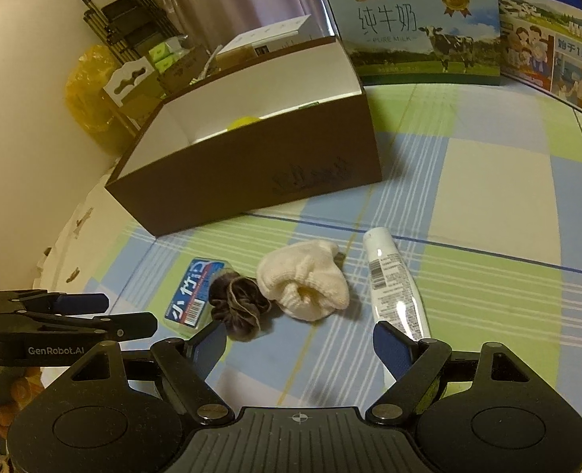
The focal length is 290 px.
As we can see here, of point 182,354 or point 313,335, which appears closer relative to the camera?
point 182,354

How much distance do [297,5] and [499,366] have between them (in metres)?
1.659

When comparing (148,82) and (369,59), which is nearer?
(369,59)

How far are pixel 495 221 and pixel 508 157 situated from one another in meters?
0.112

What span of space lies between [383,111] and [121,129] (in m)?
1.456

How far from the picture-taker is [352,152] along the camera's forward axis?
0.304 meters

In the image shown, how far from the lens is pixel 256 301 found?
0.861 feet

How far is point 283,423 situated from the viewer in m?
0.052

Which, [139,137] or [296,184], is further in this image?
[139,137]

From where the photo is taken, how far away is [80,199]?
141.4 cm

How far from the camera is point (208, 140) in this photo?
0.957 ft

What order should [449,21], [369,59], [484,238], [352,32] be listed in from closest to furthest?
[484,238]
[449,21]
[352,32]
[369,59]

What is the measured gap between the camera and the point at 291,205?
36.3 cm

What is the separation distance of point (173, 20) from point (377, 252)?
2068 millimetres

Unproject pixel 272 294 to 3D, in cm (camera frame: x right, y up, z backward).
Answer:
(-1.6, -4.9, -24.5)

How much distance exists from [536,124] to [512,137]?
0.067 metres

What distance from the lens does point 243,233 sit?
0.365 metres

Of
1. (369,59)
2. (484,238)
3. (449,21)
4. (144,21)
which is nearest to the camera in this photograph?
(484,238)

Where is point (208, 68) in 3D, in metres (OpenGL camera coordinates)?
(-0.343, 0.701, -1.063)

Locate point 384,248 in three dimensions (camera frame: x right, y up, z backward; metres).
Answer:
(0.082, -0.010, -0.254)

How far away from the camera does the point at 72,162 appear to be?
51.97 inches

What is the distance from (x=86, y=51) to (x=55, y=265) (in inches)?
45.61

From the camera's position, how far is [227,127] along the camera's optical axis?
1.622 feet
